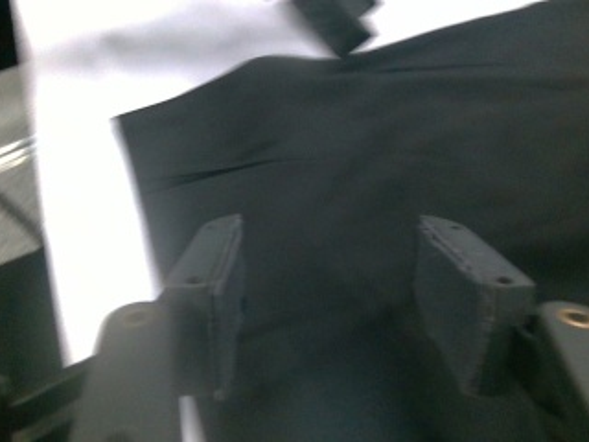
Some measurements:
Prompt: How long would a straight line from the table at pixel (x=91, y=185) to the shorts at pixel (x=420, y=150) be? [cm] No need to be exact.
Response: Roughly 14 centimeters

Prompt: For this image, determine the depth of the shorts at pixel (x=420, y=150). [cm] No need to be exact.
Response: Roughly 17 centimeters

Prompt: What is the direct line distance between pixel (x=219, y=109) and pixel (x=326, y=424)? [cm] No need to be exact.
Response: Roughly 14 centimeters

